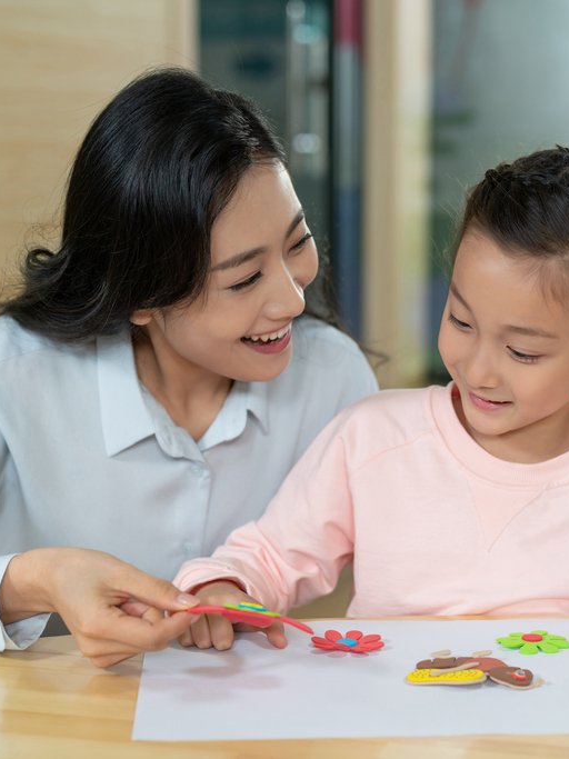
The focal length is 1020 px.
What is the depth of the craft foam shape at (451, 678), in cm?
79.7
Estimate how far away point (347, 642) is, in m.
0.870
